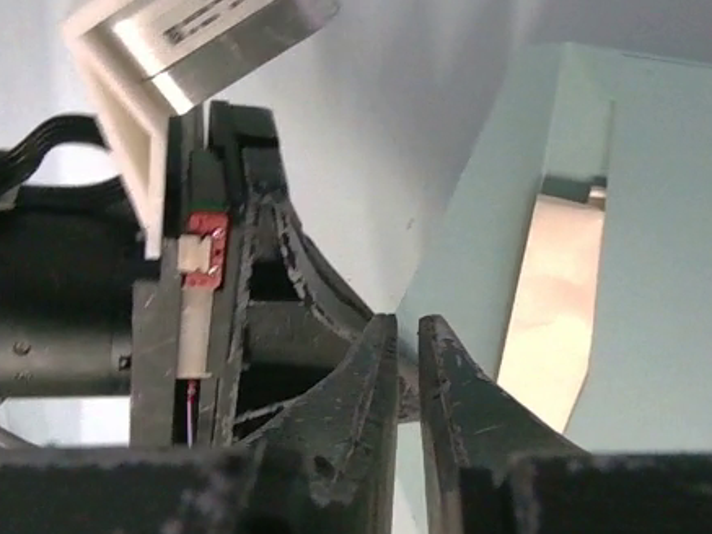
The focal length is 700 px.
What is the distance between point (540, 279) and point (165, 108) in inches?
5.82

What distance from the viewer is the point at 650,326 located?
0.233m

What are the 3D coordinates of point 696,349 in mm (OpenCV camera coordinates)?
(116, 28, 231)

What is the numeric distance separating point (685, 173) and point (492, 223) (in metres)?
0.068

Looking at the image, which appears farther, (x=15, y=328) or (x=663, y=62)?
(x=663, y=62)

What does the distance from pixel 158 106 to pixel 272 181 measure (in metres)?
0.039

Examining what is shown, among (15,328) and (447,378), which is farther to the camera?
(15,328)

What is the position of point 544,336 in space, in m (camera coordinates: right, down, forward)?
(0.067, 0.024, 0.245)

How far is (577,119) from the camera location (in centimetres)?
22.9

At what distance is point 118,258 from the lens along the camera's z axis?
0.572 feet

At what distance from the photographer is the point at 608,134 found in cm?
22.3

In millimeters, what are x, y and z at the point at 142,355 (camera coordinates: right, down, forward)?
(-49, 20, 167)

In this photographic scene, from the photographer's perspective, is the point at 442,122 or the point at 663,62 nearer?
the point at 663,62

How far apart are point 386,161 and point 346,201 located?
27mm

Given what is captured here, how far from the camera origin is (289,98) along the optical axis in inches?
11.91

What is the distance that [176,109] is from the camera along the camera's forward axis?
0.137 metres

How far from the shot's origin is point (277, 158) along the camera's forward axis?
0.178m

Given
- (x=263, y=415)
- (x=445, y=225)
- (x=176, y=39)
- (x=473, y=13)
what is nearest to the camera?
(x=176, y=39)

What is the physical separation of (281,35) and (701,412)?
19.4 cm

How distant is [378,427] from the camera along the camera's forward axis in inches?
3.47

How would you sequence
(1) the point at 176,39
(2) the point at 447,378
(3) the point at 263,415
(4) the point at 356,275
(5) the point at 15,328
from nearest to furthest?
(2) the point at 447,378 → (1) the point at 176,39 → (5) the point at 15,328 → (3) the point at 263,415 → (4) the point at 356,275

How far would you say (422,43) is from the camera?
0.859 feet

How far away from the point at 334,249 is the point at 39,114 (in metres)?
0.202
